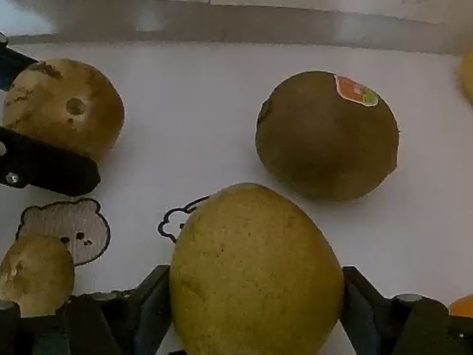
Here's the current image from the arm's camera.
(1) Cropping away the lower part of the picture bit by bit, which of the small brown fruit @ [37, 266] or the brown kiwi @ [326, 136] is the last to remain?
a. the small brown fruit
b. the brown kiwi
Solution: b
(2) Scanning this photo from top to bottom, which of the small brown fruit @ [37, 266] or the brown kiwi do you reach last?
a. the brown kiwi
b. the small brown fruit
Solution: b
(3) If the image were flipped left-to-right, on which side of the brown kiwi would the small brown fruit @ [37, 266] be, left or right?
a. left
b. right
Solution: b
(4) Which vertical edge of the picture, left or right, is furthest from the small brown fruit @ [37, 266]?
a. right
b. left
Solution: a
